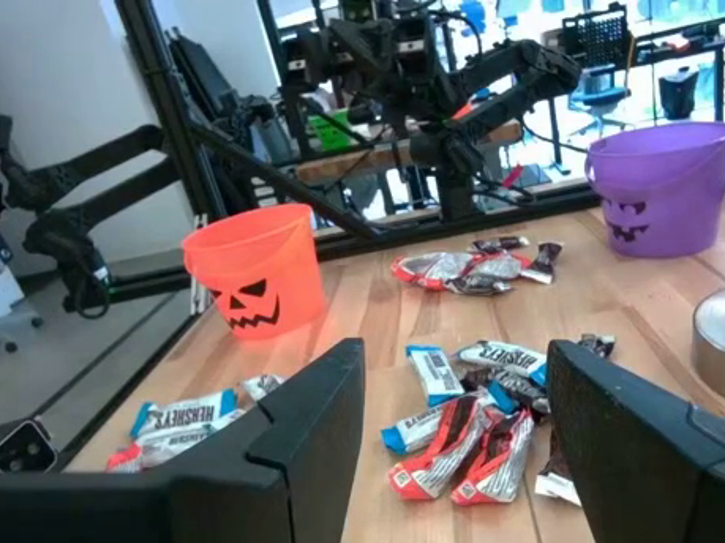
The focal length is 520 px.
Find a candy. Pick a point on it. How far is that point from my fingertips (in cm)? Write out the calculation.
Where the fingertips would meet: at (472, 369), depth ≈ 10.9 cm
Candy: at (492, 482), depth ≈ 29.1 cm
Forward = object depth − fingertip depth = 29.1 − 10.9 = 18.2 cm
Right of the fingertips ≈ 2.9 cm
Down from the fingertips ≈ 9.5 cm
Straight-line distance = √(forward² + right² + down²) = √(18.2² + 2.9² + 9.5²) = 20.7 cm
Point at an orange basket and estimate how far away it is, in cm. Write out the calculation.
Location: (250, 253)
Opposite edges: (202, 283), (316, 264)
Apparent size = √((316 − 202)² + (283 − 264)²) = 116 px
Real size ≈ 12.1 cm
Distance from the camera = focal length × real size / apparent size = 520 × 12.1 / 116 = 54.2 cm
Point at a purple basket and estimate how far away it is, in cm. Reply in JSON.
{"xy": [656, 168], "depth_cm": 49.1}
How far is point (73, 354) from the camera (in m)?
3.35
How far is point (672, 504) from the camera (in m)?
0.06
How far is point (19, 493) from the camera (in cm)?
3.5
